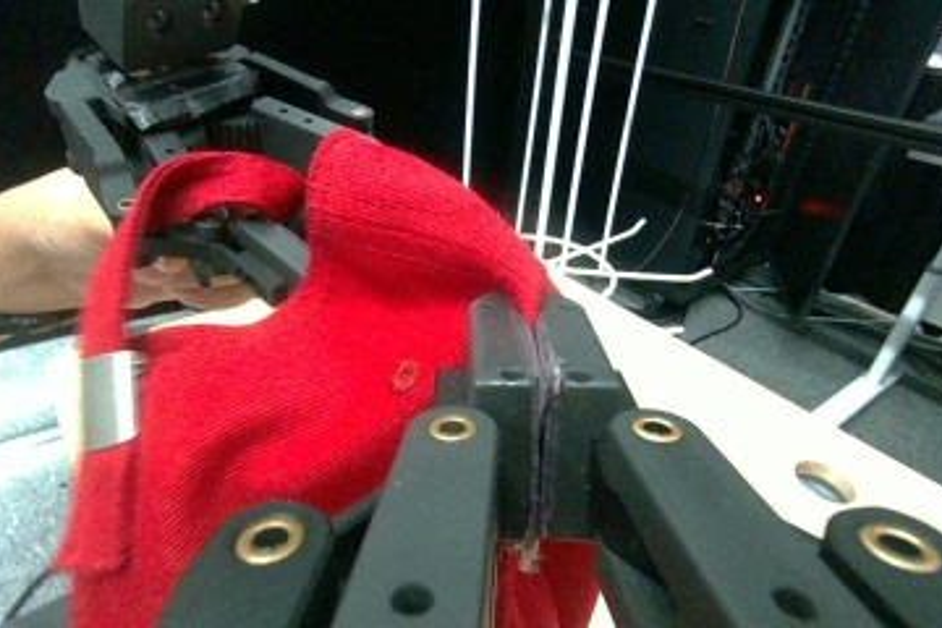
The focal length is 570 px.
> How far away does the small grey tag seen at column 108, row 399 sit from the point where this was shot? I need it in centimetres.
Around 11.8cm.
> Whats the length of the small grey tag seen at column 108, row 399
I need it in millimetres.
About 19mm.
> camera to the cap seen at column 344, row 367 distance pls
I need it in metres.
Looks like 0.116m.
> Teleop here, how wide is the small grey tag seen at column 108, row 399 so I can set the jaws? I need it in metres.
The small grey tag seen at column 108, row 399: about 0.011m.
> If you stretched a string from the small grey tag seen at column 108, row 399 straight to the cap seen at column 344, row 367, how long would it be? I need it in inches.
Just about 2.0in.
